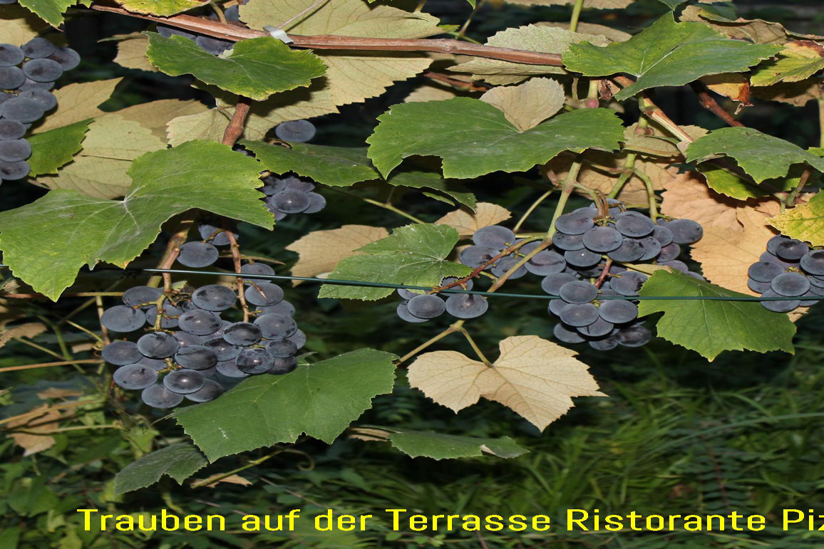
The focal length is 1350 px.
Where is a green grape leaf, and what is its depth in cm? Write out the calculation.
Pixel: (126, 220)
Opposite edges: (3, 255), (258, 166)
Span in pixels = sqrt((258 - 3)**2 + (255 - 166)**2) = 270 px
Physical span ~ 13.5 cm
Depth = focal length * physical span / span in pixels = 1350 * 13.5 / 270 = 67.5 cm
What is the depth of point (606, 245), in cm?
74.5
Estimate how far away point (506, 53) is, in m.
0.765
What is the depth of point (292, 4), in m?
0.763
